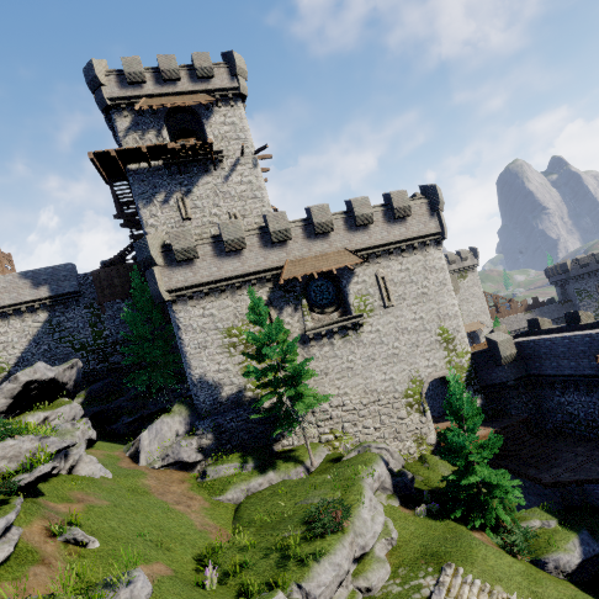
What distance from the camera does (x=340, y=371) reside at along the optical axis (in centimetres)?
2628

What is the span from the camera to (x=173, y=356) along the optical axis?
31.7 metres

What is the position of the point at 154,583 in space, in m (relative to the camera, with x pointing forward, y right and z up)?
(11.43, -4.27, -8.48)

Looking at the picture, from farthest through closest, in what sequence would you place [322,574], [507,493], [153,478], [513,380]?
1. [513,380]
2. [153,478]
3. [507,493]
4. [322,574]

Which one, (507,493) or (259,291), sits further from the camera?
(259,291)

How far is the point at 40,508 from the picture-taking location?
13102mm

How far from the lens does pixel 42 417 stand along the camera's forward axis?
23.2m

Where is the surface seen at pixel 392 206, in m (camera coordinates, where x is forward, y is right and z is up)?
(28.24, 6.73, 6.49)

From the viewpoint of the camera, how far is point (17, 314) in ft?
118

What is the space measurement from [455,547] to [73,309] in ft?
116

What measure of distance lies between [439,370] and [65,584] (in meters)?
24.2

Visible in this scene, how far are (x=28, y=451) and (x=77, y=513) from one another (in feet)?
9.09

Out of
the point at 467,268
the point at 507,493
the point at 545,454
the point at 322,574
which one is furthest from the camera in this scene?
the point at 467,268

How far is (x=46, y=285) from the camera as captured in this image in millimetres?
36307

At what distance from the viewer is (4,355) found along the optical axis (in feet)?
116

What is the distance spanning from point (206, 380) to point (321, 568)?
14.3 m

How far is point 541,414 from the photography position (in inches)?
1074

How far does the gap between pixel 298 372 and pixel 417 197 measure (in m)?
16.2

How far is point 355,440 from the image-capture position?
2474 centimetres

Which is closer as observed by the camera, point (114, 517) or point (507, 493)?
point (114, 517)

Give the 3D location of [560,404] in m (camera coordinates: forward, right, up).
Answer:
(25.43, 18.30, -7.39)

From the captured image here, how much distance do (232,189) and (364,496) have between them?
83.2ft

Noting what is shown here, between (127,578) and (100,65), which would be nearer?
(127,578)
